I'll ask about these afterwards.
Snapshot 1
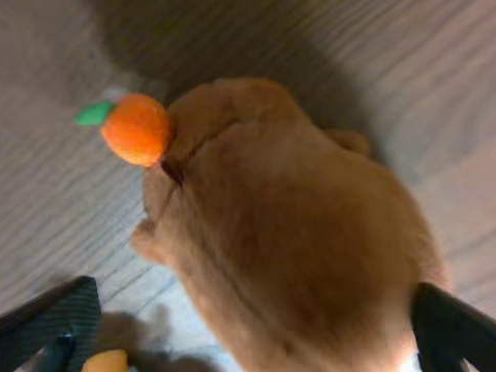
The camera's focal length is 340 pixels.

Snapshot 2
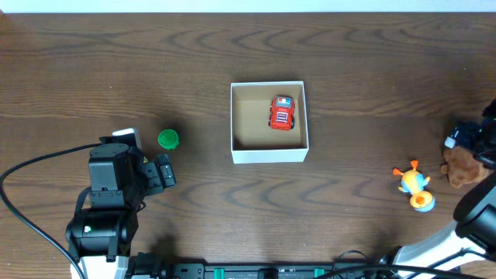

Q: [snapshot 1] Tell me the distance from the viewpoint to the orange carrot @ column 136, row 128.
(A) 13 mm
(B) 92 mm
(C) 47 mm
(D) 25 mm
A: (B) 92 mm
